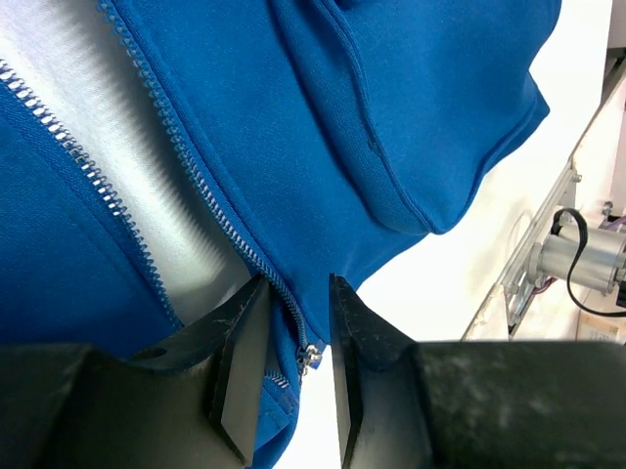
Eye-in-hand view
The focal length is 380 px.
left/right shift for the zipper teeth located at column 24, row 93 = Left by 64 mm.
